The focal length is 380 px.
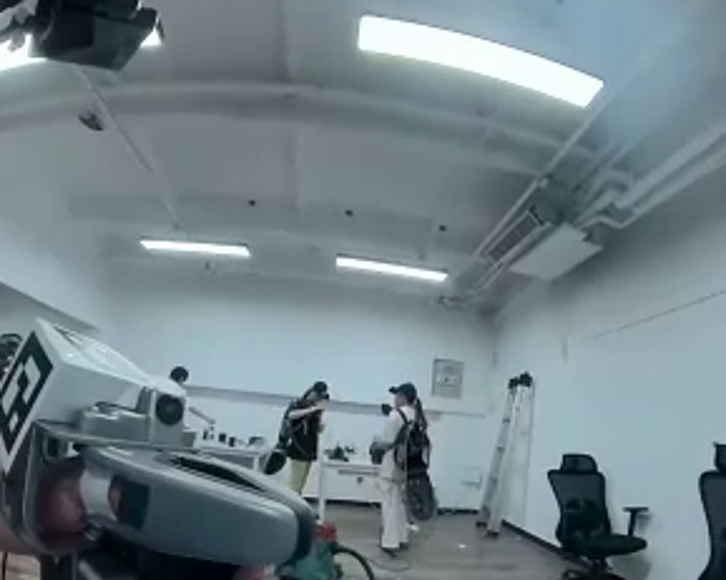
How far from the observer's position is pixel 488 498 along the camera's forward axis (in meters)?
3.950

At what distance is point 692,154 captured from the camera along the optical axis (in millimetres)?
1792

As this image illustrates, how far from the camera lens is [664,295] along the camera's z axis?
244.1 cm

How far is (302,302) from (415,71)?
131.01 inches

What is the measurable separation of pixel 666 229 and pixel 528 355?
88.20 inches

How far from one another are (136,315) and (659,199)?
5.863 metres

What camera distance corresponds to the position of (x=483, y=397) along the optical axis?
201.17 inches

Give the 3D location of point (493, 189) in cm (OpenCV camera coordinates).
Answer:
(120.3, -97.8, 358.7)

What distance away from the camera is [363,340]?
5195mm

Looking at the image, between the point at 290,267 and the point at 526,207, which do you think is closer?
the point at 526,207

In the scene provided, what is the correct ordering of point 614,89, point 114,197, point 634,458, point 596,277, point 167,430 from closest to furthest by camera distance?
point 167,430, point 614,89, point 634,458, point 596,277, point 114,197

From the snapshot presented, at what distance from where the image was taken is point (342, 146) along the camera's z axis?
335.4 cm

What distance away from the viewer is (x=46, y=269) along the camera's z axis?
371.8 cm

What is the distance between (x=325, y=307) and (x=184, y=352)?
2017mm

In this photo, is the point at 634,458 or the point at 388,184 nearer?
the point at 634,458

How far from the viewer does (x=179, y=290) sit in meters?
5.179

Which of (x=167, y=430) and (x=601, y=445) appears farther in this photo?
(x=601, y=445)

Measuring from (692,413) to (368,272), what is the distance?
3921 mm

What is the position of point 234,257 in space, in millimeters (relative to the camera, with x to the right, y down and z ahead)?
(-1665, -466, 5025)

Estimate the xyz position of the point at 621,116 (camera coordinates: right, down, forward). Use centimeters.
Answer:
(178.3, -133.7, 244.1)

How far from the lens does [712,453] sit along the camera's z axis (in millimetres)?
1669

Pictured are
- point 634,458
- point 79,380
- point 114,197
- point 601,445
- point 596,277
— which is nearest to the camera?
point 79,380

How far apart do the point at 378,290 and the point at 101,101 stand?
385.3 centimetres
